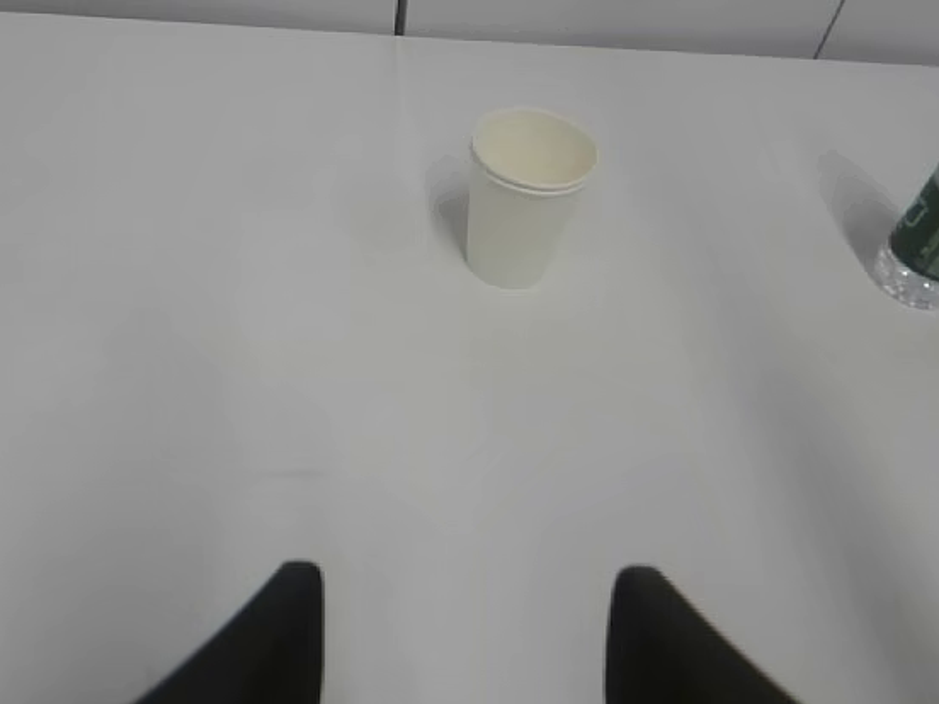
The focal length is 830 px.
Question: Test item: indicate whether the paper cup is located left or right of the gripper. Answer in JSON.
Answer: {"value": "right"}

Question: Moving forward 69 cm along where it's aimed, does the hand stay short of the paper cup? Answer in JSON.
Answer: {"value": false}

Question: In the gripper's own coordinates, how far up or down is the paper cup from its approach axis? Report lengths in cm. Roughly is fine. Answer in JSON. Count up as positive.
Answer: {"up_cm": 2}

